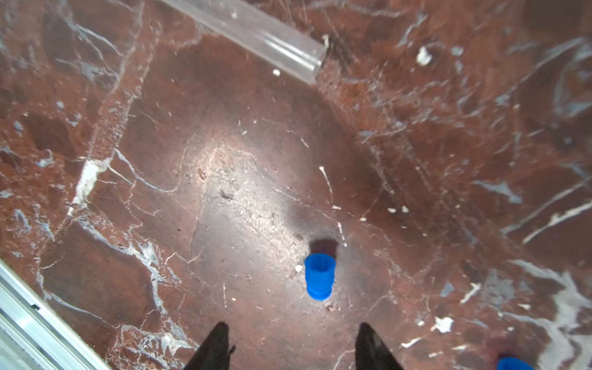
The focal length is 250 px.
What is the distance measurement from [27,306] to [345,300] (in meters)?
0.25

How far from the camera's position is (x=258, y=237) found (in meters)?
0.14

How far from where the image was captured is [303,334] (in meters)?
0.15

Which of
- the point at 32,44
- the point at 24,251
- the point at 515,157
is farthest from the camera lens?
the point at 24,251

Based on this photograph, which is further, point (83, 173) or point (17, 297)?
point (17, 297)

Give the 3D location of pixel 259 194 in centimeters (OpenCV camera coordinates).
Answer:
(-2.0, 0.5, 13.6)

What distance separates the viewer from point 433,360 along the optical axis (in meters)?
0.14

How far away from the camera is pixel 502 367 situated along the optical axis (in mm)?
131

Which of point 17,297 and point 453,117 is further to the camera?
point 17,297

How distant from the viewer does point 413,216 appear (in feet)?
0.41

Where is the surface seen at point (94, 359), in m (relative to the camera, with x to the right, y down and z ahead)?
(-0.162, 0.131, 0.193)

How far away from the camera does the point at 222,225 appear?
0.476ft

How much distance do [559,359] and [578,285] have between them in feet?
0.14

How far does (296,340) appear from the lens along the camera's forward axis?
0.510 ft

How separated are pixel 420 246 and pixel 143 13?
0.18 metres

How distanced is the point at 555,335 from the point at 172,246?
213 millimetres

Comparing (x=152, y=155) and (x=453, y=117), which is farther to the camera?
(x=152, y=155)

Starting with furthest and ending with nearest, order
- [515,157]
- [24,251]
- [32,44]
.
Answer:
1. [24,251]
2. [32,44]
3. [515,157]

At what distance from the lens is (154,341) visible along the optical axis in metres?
0.18

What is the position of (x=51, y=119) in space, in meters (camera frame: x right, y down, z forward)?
(-0.147, -0.037, 0.148)

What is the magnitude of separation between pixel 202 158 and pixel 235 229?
0.136 ft

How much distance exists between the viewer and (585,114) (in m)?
0.10

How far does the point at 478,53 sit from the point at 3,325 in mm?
374
